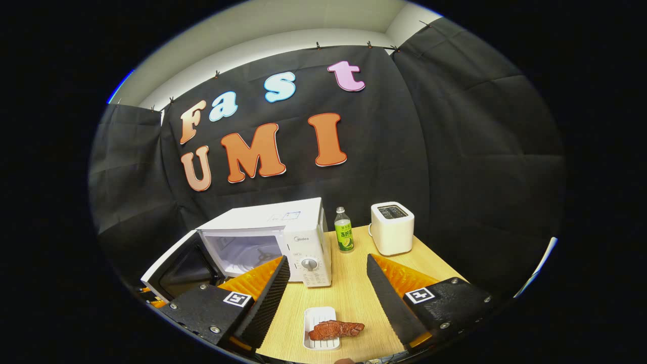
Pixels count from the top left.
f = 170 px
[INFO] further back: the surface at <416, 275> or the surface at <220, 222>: The surface at <220, 222>
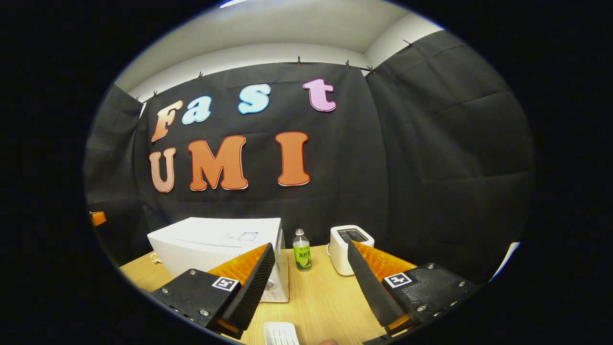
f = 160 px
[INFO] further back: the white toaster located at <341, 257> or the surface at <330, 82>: The surface at <330, 82>
